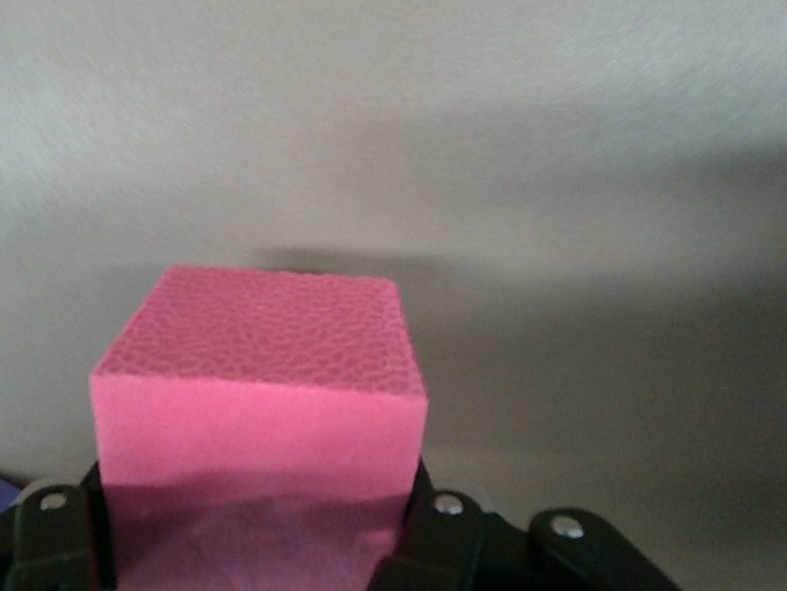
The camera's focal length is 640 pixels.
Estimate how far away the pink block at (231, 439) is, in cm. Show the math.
True size ≈ 5.8 cm
Edges: (97, 439), (422, 439)
Size in the image = 422 - 97 = 325 px
Depth = focal length · true size / size in the image = 640 · 5.8 / 325 = 11.4 cm
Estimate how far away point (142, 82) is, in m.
0.200
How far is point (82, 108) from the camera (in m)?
0.202
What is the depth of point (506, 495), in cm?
21.2
